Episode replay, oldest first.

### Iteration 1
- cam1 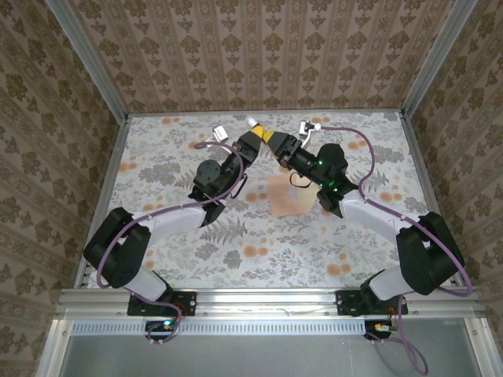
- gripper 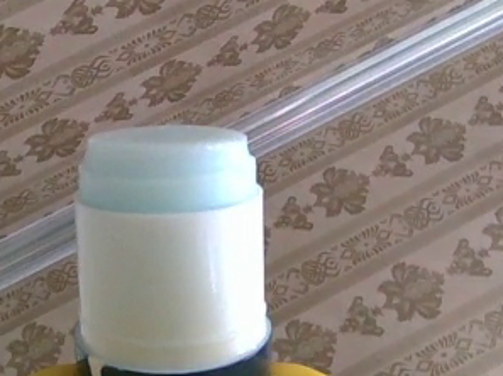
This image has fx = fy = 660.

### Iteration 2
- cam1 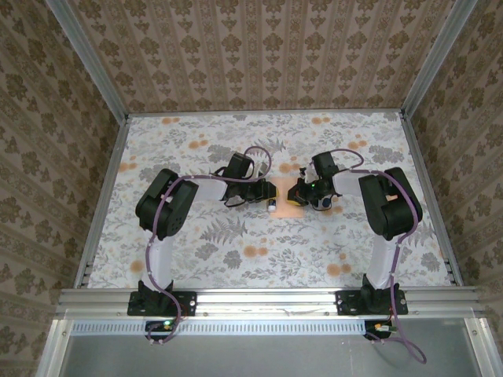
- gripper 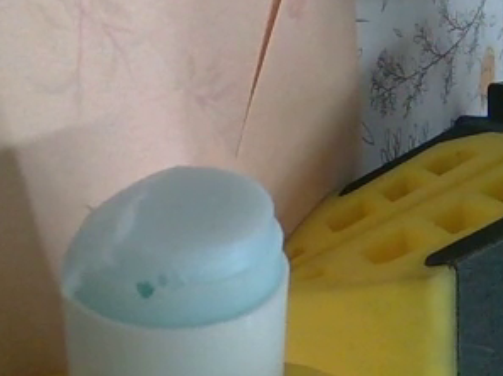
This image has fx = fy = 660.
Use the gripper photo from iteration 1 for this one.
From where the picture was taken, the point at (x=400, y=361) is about 0.717 m away.
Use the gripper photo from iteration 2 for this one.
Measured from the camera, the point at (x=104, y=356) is 0.061 m away.
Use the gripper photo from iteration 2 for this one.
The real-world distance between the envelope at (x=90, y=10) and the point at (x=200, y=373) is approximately 0.054 m.
